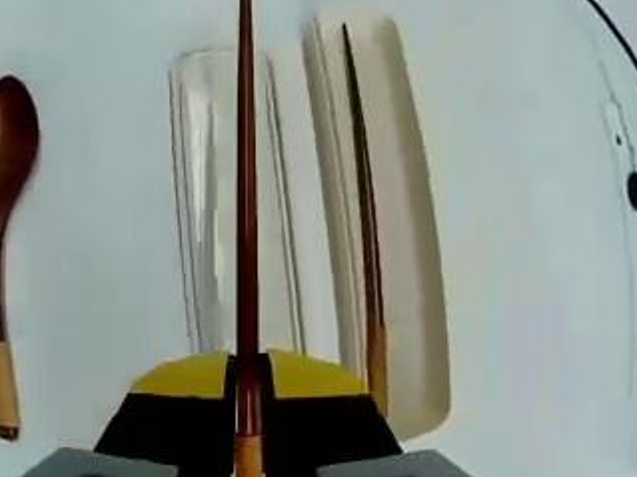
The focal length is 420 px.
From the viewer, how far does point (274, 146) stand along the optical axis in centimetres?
21.4

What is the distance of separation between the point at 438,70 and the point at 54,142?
238 mm

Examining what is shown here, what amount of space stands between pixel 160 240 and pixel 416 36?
0.681 feet

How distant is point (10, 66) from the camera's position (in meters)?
0.170

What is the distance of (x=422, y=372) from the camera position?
0.219m

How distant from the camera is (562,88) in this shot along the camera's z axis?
1.007 ft

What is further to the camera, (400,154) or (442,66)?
(442,66)

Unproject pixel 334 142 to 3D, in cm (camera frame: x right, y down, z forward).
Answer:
(0.9, -5.0, 21.7)

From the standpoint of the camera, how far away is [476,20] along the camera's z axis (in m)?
0.279

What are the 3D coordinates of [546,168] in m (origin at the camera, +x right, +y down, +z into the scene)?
(0.176, -0.044, 0.286)

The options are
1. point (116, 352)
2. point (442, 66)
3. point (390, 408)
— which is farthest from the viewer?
point (442, 66)

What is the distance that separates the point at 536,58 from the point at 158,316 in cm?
33.7

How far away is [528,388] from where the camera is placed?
267mm

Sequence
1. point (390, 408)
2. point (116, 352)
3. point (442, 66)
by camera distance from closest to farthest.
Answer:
point (116, 352) < point (390, 408) < point (442, 66)

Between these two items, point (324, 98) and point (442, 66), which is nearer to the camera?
point (324, 98)

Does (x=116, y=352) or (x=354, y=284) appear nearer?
(x=116, y=352)

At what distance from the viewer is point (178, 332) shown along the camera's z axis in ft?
0.637

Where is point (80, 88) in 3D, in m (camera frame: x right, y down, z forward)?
(-0.122, -0.076, 0.183)

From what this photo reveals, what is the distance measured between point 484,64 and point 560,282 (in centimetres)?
17.0

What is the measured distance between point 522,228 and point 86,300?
27.0 centimetres

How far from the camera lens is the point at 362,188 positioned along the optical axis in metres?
0.220

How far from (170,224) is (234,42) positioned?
108mm

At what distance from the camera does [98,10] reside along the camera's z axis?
0.188 meters
